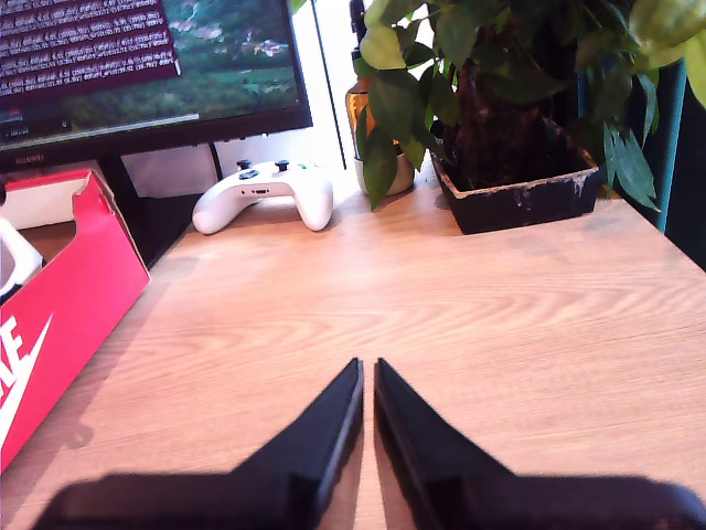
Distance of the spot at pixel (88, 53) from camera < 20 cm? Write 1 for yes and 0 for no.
0
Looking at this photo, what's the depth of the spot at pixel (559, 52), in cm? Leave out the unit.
41
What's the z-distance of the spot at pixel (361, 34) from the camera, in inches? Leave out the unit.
19
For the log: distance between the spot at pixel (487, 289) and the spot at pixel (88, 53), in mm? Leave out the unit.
383
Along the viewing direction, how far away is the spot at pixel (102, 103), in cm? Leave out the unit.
45
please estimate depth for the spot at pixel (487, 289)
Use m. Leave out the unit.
0.37
